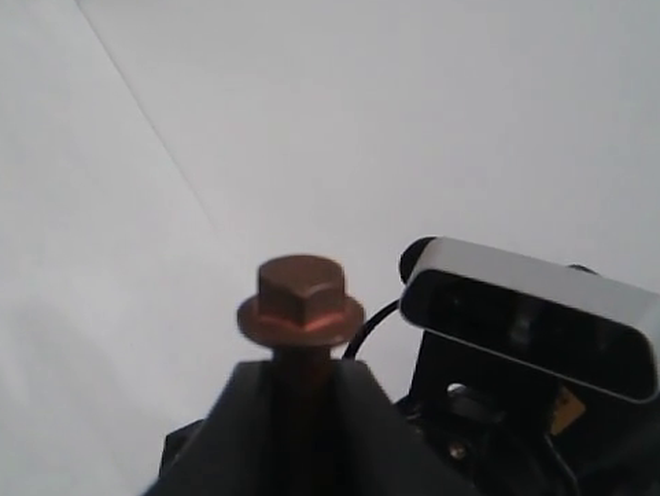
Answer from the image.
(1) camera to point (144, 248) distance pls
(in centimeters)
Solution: ~57.2 cm
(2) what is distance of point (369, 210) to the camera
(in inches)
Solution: ~27.8 in
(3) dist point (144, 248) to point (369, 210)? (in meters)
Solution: ~0.244 m
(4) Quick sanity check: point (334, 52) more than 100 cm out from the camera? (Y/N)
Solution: N
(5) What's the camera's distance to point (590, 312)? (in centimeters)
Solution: ~19.0 cm
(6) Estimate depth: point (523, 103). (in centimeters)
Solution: ~66.4 cm
